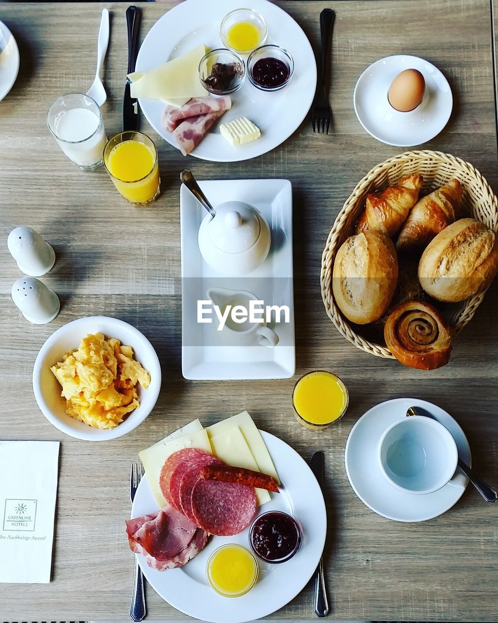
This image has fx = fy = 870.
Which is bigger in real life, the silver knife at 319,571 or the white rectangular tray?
the white rectangular tray
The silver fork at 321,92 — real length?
17.4 cm
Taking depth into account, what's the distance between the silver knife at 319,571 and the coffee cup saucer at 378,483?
13.5 cm
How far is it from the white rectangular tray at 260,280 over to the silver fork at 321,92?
28.2 cm
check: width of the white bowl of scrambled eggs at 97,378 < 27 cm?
yes
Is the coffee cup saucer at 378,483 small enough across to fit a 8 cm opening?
no
